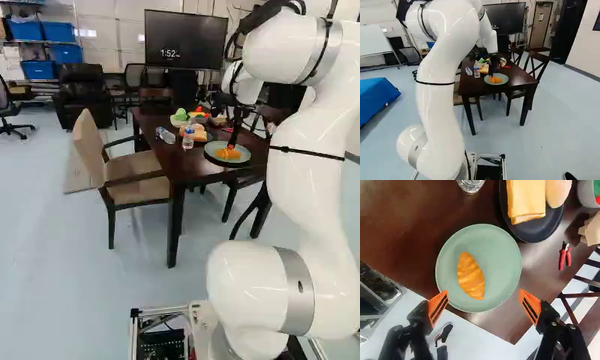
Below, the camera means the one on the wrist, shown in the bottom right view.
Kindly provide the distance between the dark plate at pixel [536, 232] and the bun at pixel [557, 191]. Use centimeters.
Roughly 10.9 centimeters in a straight line.

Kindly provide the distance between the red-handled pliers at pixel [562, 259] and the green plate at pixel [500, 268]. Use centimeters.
Roughly 29.7 centimeters in a straight line.

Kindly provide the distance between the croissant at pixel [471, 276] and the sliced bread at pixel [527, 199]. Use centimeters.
Roughly 23.1 centimeters in a straight line.

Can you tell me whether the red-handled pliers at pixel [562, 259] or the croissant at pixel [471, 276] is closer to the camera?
The croissant is closest.

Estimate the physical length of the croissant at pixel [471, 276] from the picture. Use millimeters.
That's around 110 millimeters.

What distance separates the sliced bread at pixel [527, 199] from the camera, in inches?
The depth is 8.4 inches.

